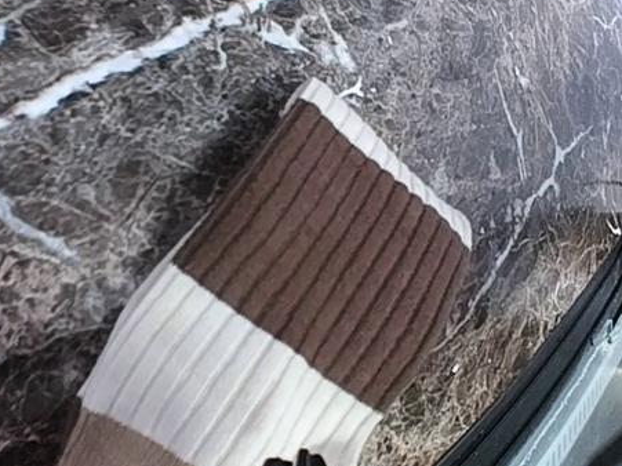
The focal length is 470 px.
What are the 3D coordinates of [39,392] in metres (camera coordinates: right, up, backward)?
(-0.071, -0.043, -0.106)

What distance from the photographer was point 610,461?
0.10 metres

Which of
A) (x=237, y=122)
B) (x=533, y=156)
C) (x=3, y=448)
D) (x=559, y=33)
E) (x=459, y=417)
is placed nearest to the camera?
(x=3, y=448)

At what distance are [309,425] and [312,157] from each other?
3.07 inches

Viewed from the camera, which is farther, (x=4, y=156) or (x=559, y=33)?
(x=559, y=33)

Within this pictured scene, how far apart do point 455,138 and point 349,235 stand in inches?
4.35

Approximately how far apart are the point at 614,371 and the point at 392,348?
403 millimetres

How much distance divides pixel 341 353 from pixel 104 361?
6.6cm

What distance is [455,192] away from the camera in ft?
0.72

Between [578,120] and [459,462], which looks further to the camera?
[578,120]

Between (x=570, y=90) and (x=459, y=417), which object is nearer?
(x=459, y=417)

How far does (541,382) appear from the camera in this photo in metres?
0.29

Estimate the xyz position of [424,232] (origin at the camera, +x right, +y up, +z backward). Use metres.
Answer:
(0.037, 0.000, -0.151)

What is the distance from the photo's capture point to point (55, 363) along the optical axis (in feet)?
0.36

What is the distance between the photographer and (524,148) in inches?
10.65

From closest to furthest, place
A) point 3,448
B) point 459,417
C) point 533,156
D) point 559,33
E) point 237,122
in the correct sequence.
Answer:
1. point 3,448
2. point 237,122
3. point 459,417
4. point 533,156
5. point 559,33

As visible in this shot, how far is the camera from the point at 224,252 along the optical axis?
4.95 inches

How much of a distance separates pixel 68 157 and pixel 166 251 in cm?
3.8

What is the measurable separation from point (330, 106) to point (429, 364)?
0.13 metres

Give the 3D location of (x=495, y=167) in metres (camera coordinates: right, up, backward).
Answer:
(0.102, 0.035, -0.245)

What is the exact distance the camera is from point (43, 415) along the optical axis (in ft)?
0.35

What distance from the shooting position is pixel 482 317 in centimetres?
23.4

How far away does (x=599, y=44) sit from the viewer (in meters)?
0.41
